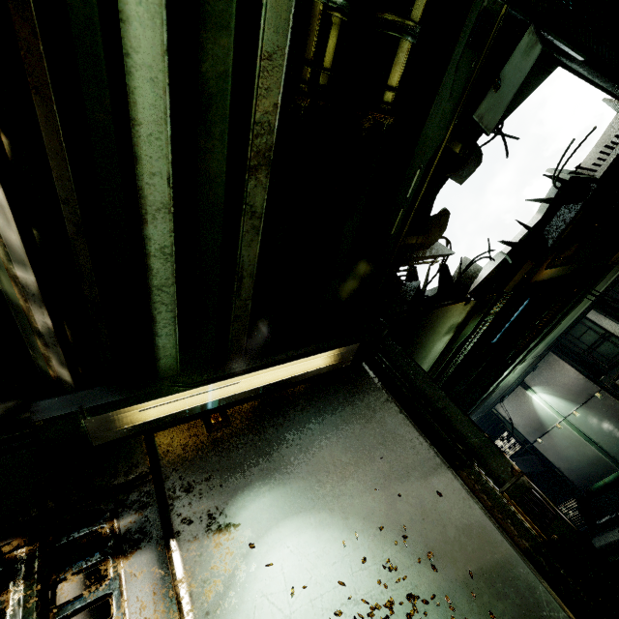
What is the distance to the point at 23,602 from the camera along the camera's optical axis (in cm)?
115

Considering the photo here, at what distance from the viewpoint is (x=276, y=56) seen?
94 centimetres

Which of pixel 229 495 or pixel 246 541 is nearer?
pixel 246 541

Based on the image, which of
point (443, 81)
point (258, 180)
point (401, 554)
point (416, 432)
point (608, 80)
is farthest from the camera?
point (608, 80)

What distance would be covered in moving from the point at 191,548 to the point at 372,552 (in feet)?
2.80

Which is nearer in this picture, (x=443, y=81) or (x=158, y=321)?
(x=158, y=321)

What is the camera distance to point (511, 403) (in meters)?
12.2

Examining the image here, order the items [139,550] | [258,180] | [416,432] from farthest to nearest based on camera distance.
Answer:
[416,432] > [139,550] > [258,180]

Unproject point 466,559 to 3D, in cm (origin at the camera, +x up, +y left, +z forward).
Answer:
(-128, -81, 159)

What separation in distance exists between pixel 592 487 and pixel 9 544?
14.3 meters

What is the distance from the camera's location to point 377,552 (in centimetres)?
152

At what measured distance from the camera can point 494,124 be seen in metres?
2.23

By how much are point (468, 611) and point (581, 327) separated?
1176 cm

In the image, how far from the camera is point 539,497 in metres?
1.95

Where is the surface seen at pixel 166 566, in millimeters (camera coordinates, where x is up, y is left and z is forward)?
(-1069, 594, 1288)

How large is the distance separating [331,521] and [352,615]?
13.8 inches

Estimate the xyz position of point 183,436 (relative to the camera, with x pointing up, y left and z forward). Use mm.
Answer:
(-717, 711, 1744)

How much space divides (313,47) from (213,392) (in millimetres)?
1683

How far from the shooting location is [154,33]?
783mm

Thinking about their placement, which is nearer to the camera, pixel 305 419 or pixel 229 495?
pixel 229 495

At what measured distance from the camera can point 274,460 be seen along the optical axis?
5.76ft

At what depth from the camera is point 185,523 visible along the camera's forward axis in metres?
1.44

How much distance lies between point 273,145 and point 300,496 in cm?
167
